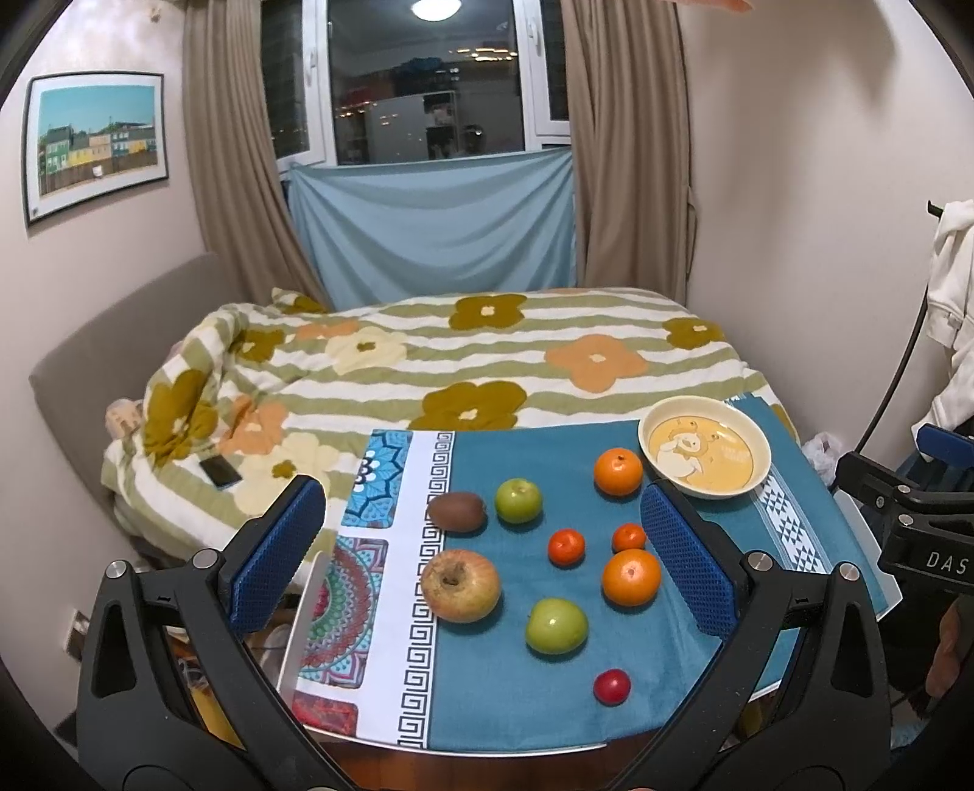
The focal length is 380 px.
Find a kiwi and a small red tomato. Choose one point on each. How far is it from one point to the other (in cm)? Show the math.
Kiwi: pixel (455, 512), depth ≈ 38.5 cm
Small red tomato: pixel (613, 679), depth ≈ 21.5 cm
Offset across the image ≈ 17.1 cm
Depth offset = 38.5 − 21.5 = 17.0 cm
Distance = √(offset across the image² + depth offset²) = √(17.1² + 17.0²) = 24.1 cm
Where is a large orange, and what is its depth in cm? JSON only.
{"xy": [634, 575], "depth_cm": 28.5}
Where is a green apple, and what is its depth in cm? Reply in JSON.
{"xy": [556, 622], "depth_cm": 25.3}
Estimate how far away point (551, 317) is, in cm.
125.2
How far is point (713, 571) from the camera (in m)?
0.07
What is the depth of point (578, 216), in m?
1.49
